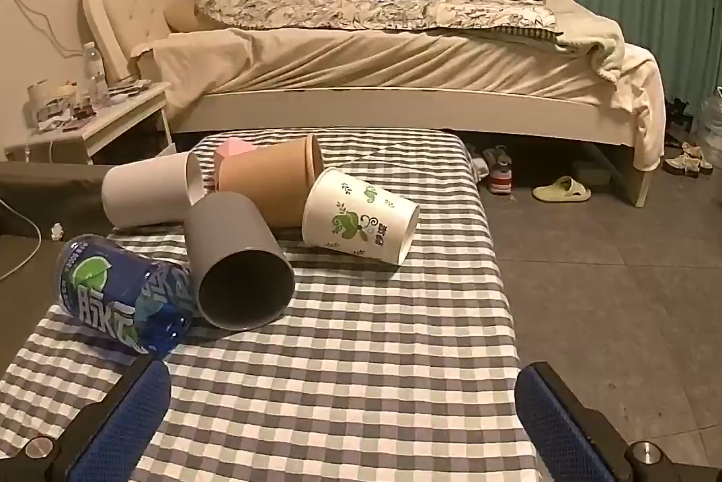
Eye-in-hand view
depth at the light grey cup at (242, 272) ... 33 cm.
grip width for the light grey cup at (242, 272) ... 7 cm.
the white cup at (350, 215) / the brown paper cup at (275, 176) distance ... 8 cm.
